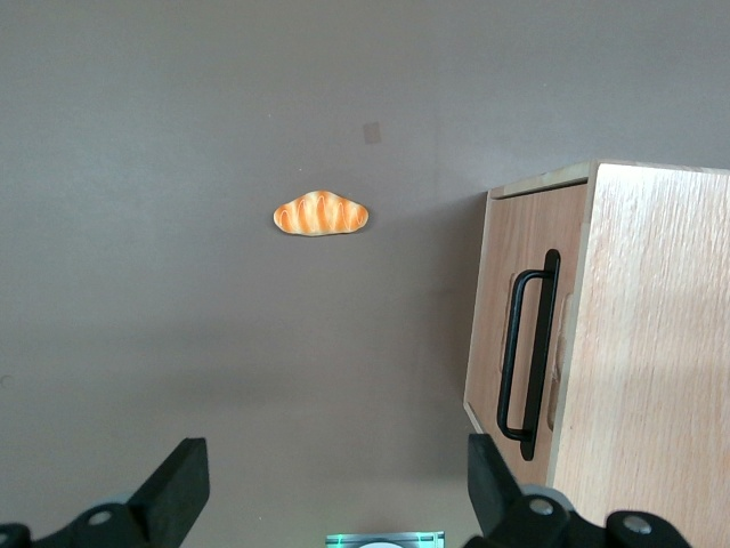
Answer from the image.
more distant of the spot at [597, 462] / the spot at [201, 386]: the spot at [201, 386]
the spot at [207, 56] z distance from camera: 63.3 cm
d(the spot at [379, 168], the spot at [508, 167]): 19.1 cm
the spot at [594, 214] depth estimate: 33.8 cm
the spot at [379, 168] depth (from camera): 65.4 cm
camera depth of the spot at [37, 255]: 66.8 cm
